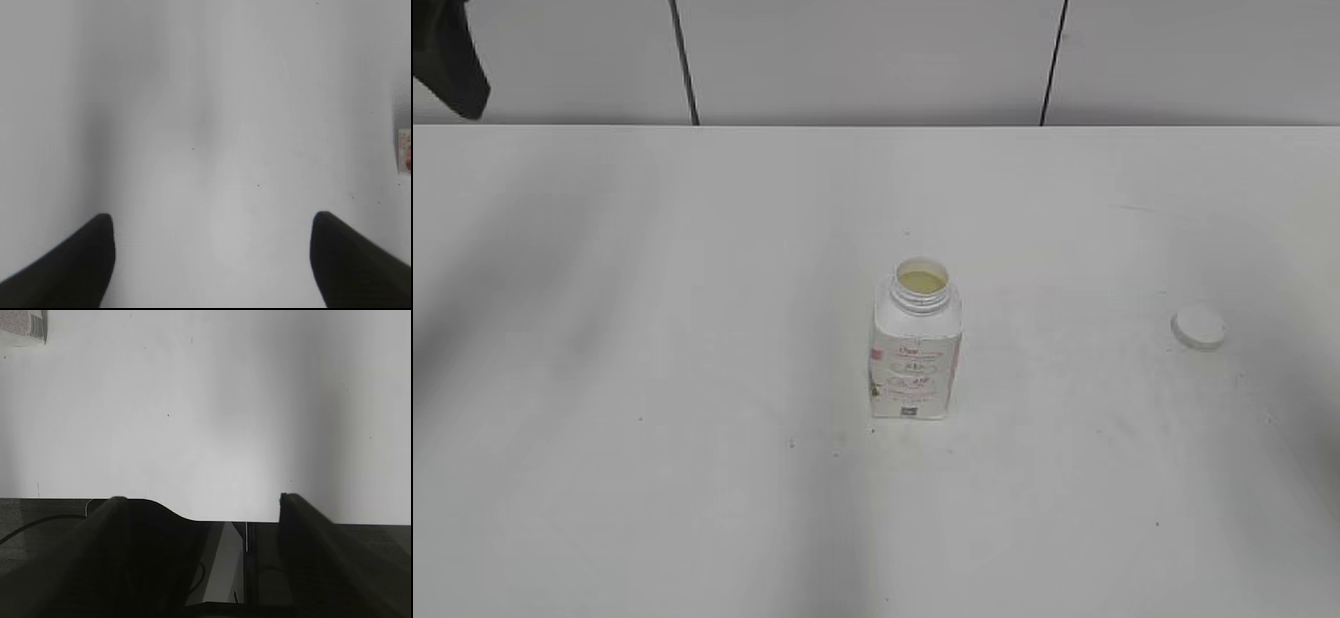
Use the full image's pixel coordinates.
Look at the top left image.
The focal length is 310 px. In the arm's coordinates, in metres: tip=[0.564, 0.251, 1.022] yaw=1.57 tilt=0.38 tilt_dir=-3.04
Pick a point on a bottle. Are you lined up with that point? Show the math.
Bottle: pixel (404, 151)
Going straight down, the gripper lands at: (217, 176)
Error right in the image ≈ 0.202 m
Error up in the image ≈ 0.031 m
Image right, in the arm's axes = (cos(yaw), sin(yaw)) = (cos(1.57), sin(1.57)) = (0.001, 1.000)
Image up, in the arm's axes = (-sin(yaw), cos(yaw)) = (-1.000, 0.001)
Move = error right · image right + error up · image up = 0.202 · (0.001, 1.000) + 0.031 · (-1.000, 0.001) = (-0.031, 0.202) m
New position = tip + move = (0.564, 0.251) + (-0.031, 0.202) = (0.533, 0.453) m
Length of the move = √((-0.031)² + 0.202²) = 0.204 m
Lined up (within 0.02 m)? 0.204 ≥ 0.02, so no
